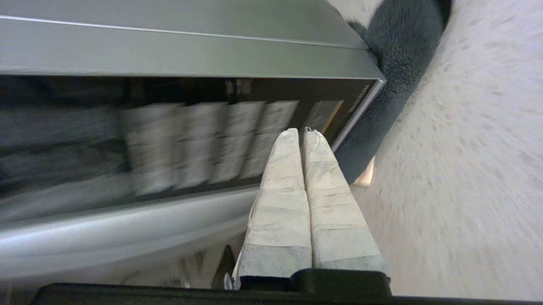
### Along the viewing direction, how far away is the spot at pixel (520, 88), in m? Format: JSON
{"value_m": 0.129}

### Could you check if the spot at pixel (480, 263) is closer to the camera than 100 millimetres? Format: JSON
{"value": false}

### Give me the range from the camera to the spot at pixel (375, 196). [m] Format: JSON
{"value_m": 0.217}

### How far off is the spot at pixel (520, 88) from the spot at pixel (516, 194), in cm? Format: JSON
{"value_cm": 5.2}

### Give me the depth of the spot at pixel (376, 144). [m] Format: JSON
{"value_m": 0.205}

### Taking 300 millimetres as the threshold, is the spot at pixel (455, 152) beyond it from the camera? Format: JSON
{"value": false}

